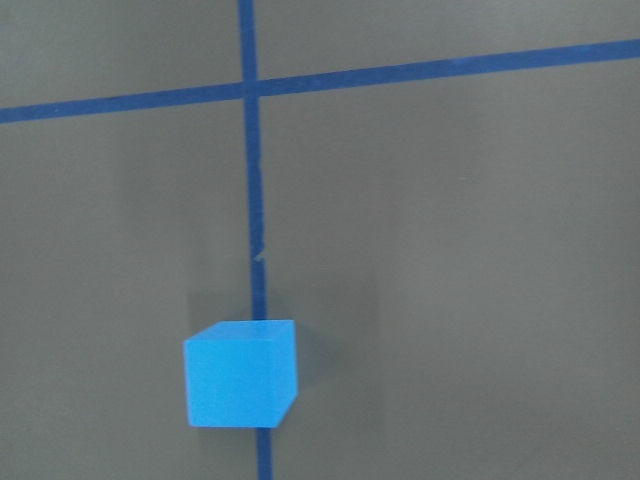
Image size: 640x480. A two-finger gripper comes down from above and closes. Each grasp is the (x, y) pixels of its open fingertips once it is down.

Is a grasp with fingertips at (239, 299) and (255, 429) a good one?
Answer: Yes

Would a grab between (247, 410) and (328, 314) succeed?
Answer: No

